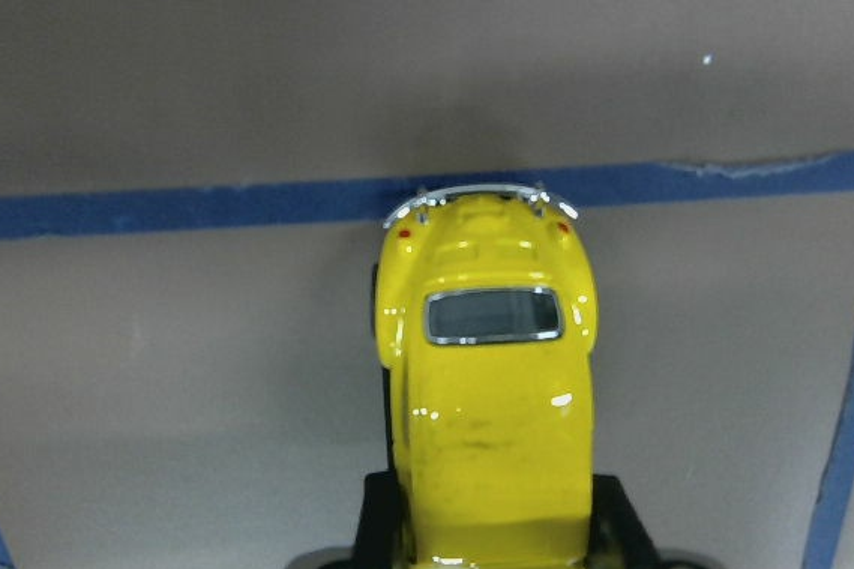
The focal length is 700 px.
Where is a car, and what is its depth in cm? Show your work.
Location: (487, 313)
Edge pixels: (387, 403), (592, 403)
Size in the image = 592 - 387 = 205 px
True size ≈ 3.9 cm
Distance = focal length · true size / size in the image = 700 · 3.9 / 205 = 13.3 cm
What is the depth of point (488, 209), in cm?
13.9
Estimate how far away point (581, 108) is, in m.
0.153
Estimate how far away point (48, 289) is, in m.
0.166
